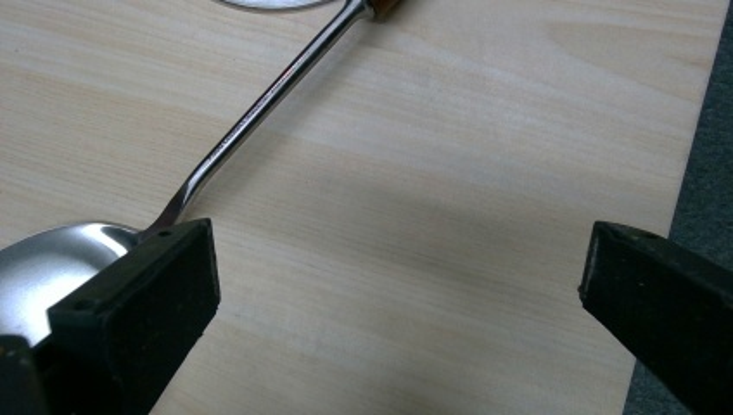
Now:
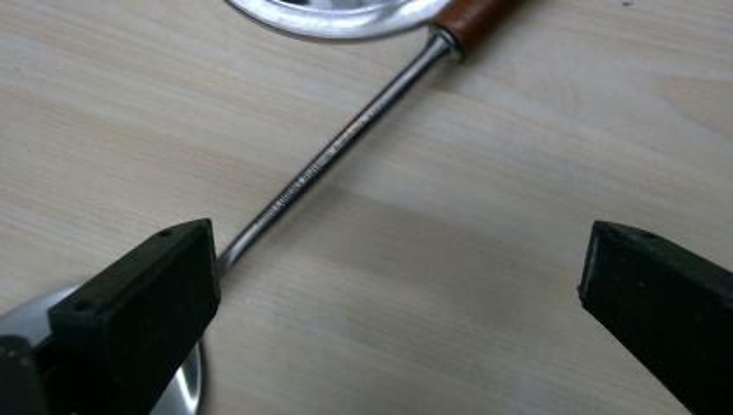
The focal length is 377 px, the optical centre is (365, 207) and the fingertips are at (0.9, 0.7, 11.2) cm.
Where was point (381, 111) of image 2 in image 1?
[309, 59]
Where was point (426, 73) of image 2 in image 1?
[345, 27]
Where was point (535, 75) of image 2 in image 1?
[445, 28]
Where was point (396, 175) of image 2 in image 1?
[331, 119]
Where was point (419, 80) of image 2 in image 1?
[340, 34]
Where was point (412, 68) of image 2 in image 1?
[333, 24]
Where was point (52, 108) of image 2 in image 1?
[45, 81]
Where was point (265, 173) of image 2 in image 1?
[222, 125]
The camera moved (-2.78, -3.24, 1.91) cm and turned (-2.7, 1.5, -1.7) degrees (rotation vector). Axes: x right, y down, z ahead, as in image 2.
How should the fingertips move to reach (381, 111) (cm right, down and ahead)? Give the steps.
Same point in image 1: (309, 59)
Lens distortion: small
Corrected for the turn = (309, 59) rotated by (2.7, -1.5, 1.7) degrees = (302, 36)
Parallax in x = 302 − 381 = -79 px
Pixels from centre = 302 − 365 = -63 px
Depth = (focal length × move right − pixels from centre × move ahead) ÷ parallax = (377 × (-2.78) − (-63) × 1.91) ÷ (-79) = (-1048.06 − (-120.33)) ÷ (-79) = -927.73 ÷ (-79) = 11.7 cm
Right of the camera = (x − centre x) × depth ÷ focal length = (381 − 365) × 11.7 ÷ 377 = 0.5 cm
Down from the camera = (y − centre y) × depth ÷ focal length = (111 − 207) × 11.7 ÷ 377 = -3.0 cm
From the fingertips = (right, down, depth) − fingertips = (0.5, -3.0, 11.7) − (0.9, 0.7, 11.2) = (-0.4, -3.7, 0.5) cm
If I closed now, would that point be between the fingertips? no
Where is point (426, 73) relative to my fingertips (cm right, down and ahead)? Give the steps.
Same point in image 1: (345, 27)
Lens distortion: small
Corrected for the turn = (345, 27) rotated by (2.7, -1.5, 1.7) degrees = (340, 4)
Parallax in x = 340 − 426 = -86 px
Pixels from centre = 340 − 365 = -25 px
Depth = (focal length × move right − pixels from centre × move ahead) ÷ parallax = (377 × (-2.78) − (-25) × 1.91) ÷ (-86) = (-1048.06 − (-47.75)) ÷ (-86) = -1000.31 ÷ (-86) = 11.6 cm
Right of the camera = (x − centre x) × depth ÷ focal length = (426 − 365) × 11.6 ÷ 377 = 1.9 cm
Down from the camera = (y − centre y) × depth ÷ focal length = (73 − 207) × 11.6 ÷ 377 = -4.1 cm
From the fingertips = (right, down, depth) − fingertips = (1.9, -4.1, 11.6) − (0.9, 0.7, 11.2) = (1.0, -4.8, 0.4) cm
If I closed now, would that point be between the fingertips? no
